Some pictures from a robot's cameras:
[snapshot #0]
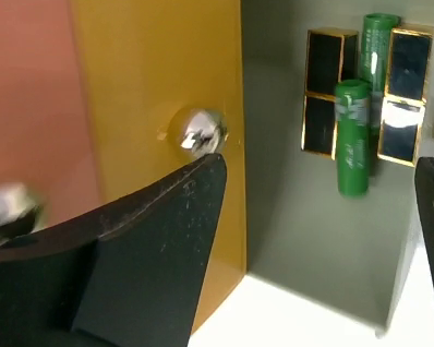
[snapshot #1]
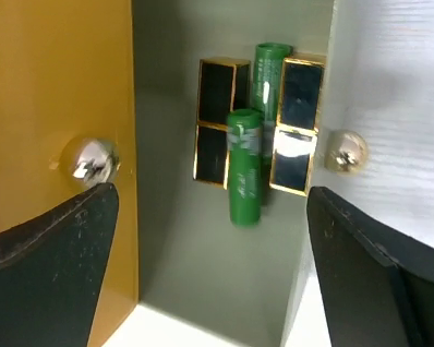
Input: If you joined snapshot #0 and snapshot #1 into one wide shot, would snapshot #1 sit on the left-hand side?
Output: No
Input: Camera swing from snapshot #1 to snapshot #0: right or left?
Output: Left
